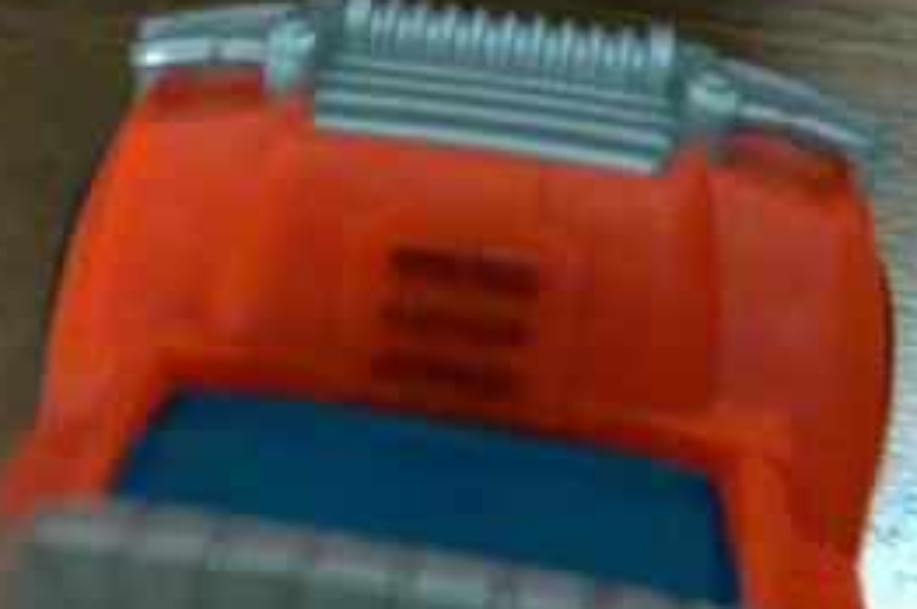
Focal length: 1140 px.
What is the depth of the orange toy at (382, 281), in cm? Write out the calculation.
True size ~ 5.4 cm
Edges: (79, 228), (885, 369)
Size in pixels = sqrt((885 - 79)**2 + (369 - 228)**2) = 818 px
Distance = focal length * true size / size in pixels = 1140 * 5.4 / 818 = 7.5 cm
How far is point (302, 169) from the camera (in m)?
0.071
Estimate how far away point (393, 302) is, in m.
0.069
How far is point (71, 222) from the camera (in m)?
0.118
